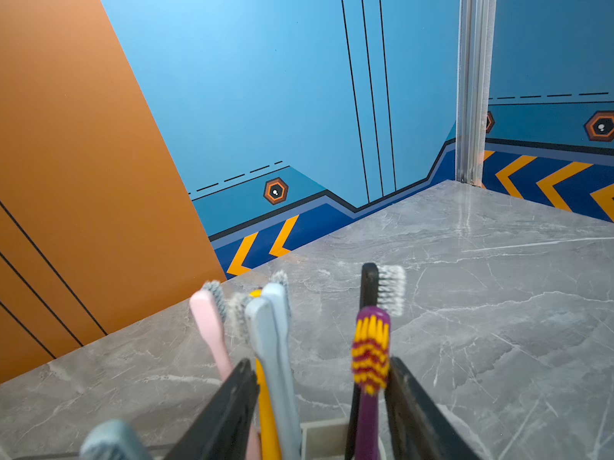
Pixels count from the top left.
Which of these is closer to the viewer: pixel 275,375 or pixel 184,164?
pixel 275,375
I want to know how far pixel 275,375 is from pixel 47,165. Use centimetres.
~42.2 cm
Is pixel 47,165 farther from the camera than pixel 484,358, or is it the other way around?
pixel 47,165
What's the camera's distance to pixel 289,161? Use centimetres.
~46.1 cm
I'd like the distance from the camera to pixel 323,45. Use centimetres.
~41.5 cm
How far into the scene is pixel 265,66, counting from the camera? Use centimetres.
~39.6 cm
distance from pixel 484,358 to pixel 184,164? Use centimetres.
~44.6 cm
